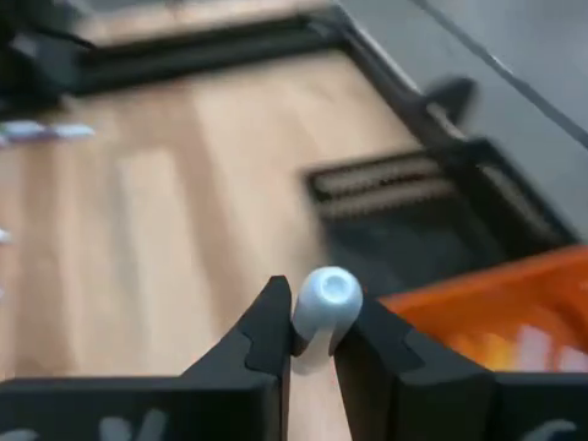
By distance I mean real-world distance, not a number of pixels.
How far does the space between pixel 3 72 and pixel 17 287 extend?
0.737ft

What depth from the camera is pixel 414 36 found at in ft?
7.064

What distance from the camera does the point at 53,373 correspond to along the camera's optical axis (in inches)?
9.43

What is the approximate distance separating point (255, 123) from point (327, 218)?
141 millimetres

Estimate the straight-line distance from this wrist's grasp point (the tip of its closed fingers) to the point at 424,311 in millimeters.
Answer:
143

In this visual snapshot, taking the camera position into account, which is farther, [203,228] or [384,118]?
[384,118]

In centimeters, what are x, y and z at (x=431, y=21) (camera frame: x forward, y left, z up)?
(226.7, -76.8, 111.5)

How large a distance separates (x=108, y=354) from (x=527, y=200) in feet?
0.987

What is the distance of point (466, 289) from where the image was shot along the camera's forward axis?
8.98 inches

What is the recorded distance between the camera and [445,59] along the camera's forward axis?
2019 millimetres

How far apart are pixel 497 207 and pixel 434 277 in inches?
2.88

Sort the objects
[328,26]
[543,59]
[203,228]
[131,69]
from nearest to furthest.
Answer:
1. [203,228]
2. [131,69]
3. [328,26]
4. [543,59]

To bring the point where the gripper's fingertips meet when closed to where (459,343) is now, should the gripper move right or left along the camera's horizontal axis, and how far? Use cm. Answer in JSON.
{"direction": "right", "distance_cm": 10.2}

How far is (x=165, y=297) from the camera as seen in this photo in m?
0.276

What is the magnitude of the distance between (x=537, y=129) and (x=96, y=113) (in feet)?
5.951

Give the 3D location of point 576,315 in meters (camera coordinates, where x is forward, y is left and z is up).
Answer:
(0.263, -0.180, -0.061)

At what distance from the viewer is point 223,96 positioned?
1.375 feet

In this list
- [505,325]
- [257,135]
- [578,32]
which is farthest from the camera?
[578,32]

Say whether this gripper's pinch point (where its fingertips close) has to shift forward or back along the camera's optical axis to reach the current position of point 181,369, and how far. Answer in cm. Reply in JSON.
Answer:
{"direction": "forward", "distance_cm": 13.6}

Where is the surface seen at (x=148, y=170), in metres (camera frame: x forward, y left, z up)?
(0.349, 0.130, 0.044)

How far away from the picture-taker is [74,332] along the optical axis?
0.840ft

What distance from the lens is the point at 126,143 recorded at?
36.9 cm

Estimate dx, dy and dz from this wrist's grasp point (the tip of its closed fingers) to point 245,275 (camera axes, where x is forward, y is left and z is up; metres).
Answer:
(0.180, 0.040, -0.021)

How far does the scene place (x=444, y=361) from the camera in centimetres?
6.3

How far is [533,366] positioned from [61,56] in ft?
1.613

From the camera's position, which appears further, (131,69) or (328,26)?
(328,26)

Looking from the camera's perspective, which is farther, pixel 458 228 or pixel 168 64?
pixel 168 64
